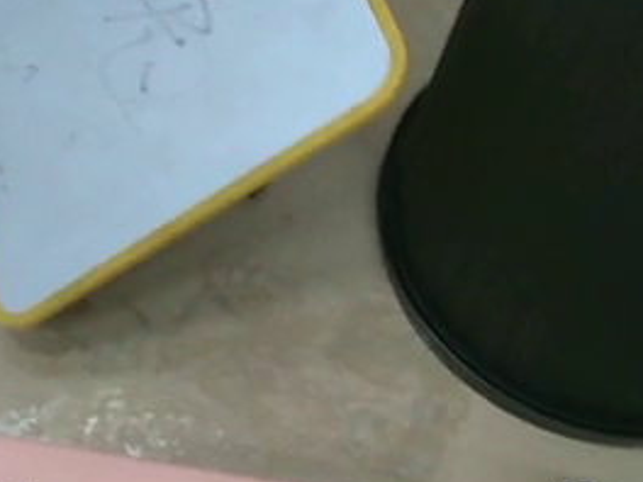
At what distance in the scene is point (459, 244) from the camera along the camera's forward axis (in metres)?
0.40

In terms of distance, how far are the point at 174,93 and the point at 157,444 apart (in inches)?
5.91

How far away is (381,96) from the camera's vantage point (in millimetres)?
353

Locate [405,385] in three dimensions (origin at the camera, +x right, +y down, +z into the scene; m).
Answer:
(0.039, 0.068, 0.437)

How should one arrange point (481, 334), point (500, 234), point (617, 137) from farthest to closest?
point (481, 334) > point (500, 234) > point (617, 137)

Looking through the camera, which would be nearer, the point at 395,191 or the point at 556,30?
the point at 556,30

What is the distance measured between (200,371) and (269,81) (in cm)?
13.7

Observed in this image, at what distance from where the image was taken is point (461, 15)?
15.20 inches

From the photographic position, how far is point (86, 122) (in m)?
0.42

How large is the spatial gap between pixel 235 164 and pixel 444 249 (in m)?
0.10

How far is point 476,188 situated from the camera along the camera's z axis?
379 mm

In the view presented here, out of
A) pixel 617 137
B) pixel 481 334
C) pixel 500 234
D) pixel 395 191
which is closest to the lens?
pixel 617 137

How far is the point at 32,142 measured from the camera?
0.43 m

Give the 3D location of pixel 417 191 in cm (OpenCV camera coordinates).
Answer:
(4.4, -2.2, 43.4)

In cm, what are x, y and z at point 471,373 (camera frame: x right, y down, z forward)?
(6.9, 6.1, 43.1)

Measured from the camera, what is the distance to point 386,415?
1.407 ft

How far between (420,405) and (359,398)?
28 mm

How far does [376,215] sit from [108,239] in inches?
5.78

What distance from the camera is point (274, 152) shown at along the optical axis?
0.37 meters

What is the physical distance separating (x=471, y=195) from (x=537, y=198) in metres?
0.04

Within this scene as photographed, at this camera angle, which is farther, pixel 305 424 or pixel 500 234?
pixel 305 424

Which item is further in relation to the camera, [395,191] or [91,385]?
[395,191]

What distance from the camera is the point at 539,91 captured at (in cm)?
32.7
